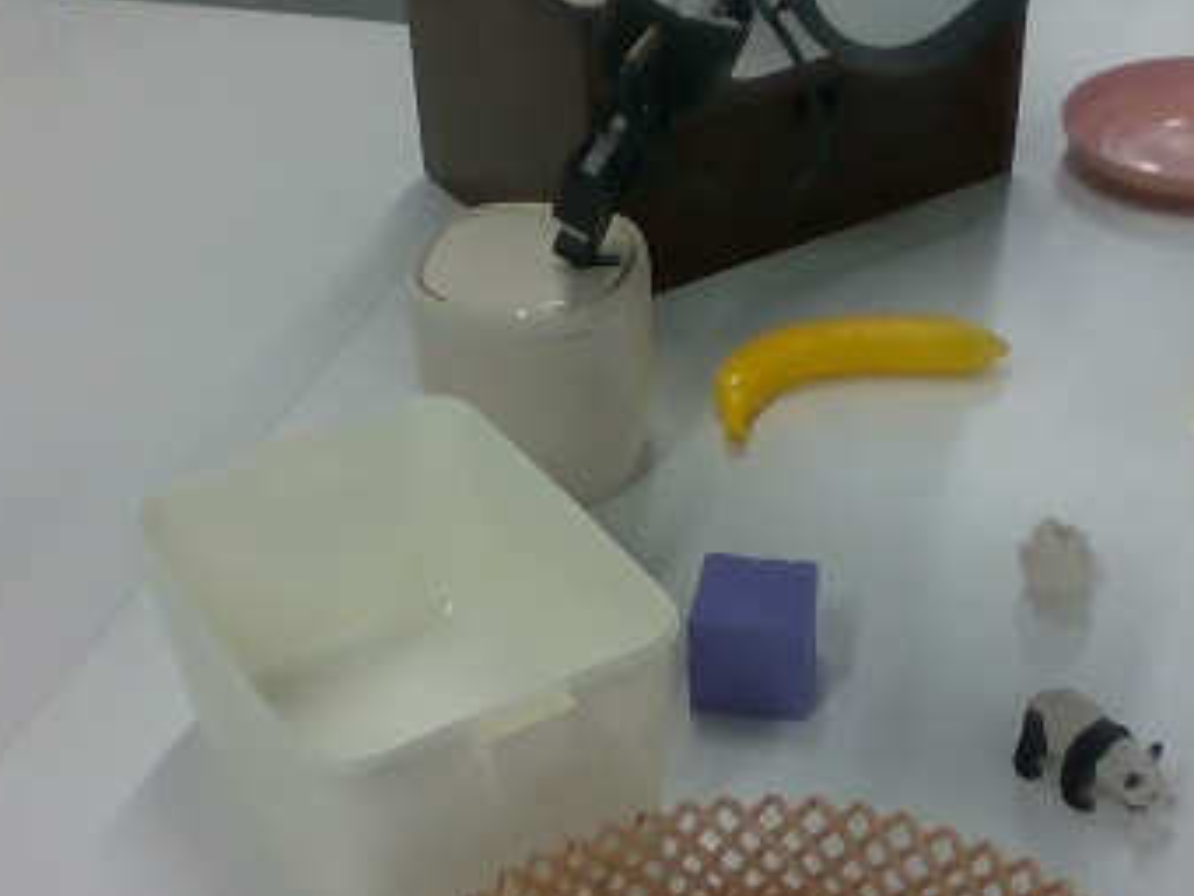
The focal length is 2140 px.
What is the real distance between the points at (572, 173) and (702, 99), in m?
0.075
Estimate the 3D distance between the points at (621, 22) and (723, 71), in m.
0.058
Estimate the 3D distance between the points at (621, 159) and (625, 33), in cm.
7.2
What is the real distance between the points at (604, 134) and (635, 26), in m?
0.059
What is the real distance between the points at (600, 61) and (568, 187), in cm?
6.6
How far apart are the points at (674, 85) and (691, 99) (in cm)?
1.4
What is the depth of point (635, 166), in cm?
111.9
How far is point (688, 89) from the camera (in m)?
1.072
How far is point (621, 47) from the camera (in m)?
1.066
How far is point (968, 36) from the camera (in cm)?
91.7
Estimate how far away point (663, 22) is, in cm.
106.8
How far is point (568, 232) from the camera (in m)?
1.158
